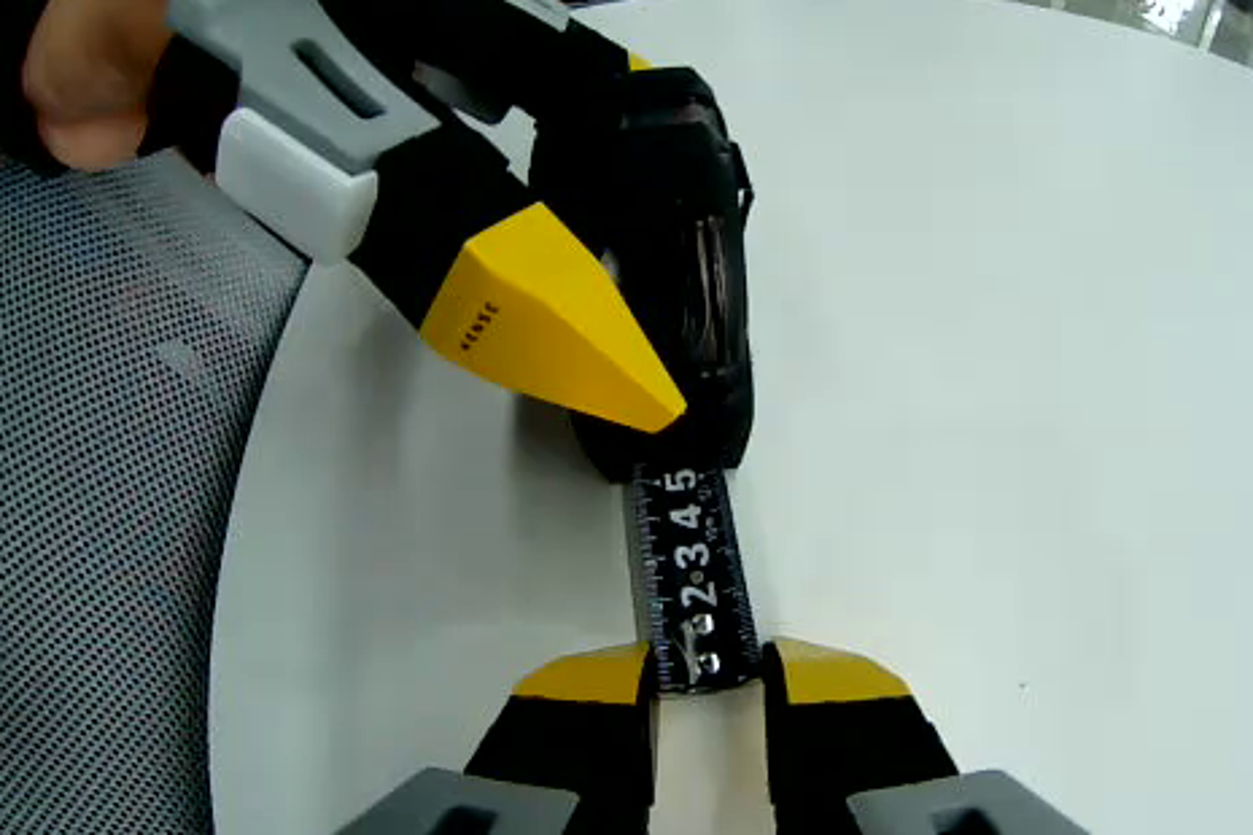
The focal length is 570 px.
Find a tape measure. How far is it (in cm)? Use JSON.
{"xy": [683, 537], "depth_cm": 12.6}
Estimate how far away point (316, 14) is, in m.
0.081
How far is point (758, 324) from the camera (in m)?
0.180
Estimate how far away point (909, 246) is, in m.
0.198
